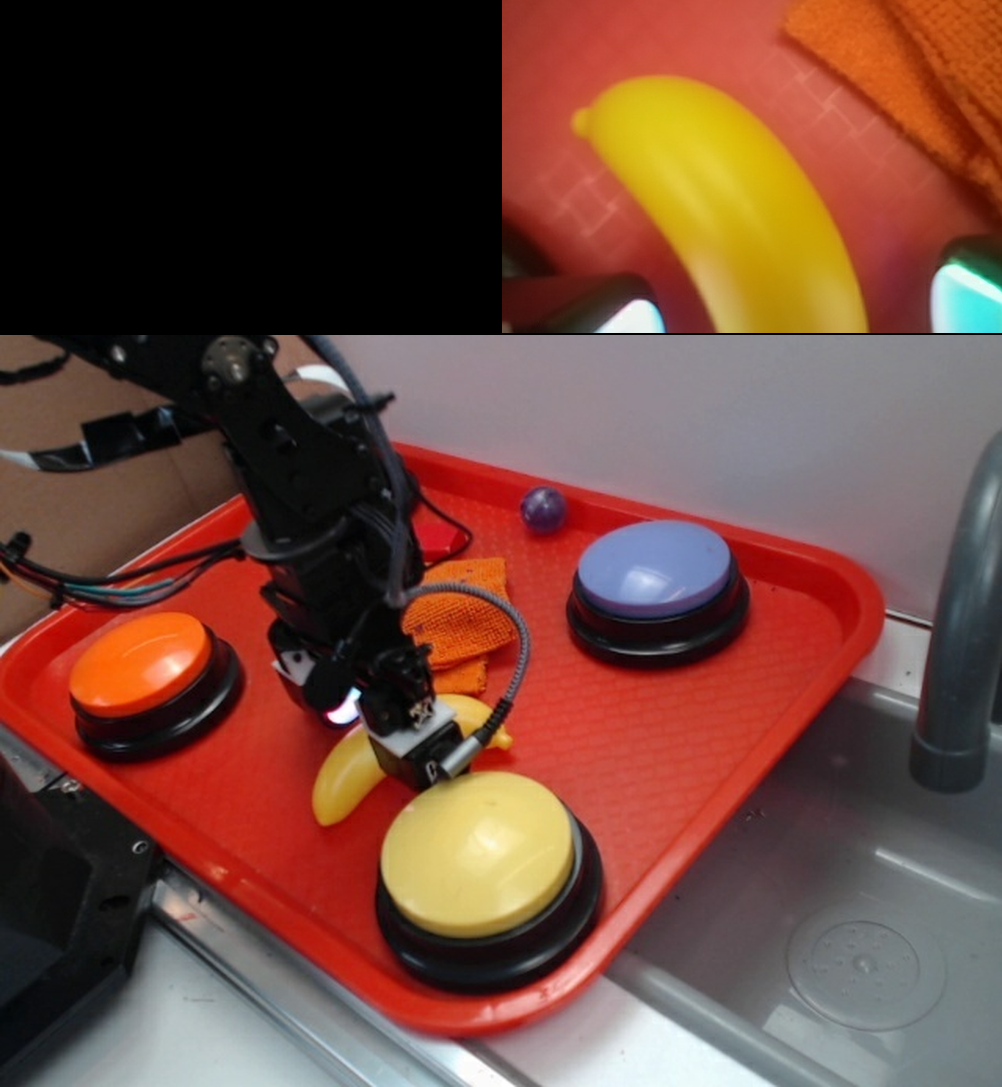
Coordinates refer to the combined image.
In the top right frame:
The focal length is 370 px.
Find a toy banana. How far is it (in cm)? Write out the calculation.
Location: (741, 247)
Edges: (693, 279), (825, 207)
Size in pixels = √((825 − 693)² + (279 − 207)²) = 150 px
True size ≈ 2.4 cm
Distance from the camera = focal length × true size / size in pixels = 370 × 2.4 / 150 = 5.9 cm
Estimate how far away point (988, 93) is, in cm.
6.3
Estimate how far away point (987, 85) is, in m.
0.063
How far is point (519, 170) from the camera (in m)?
0.079
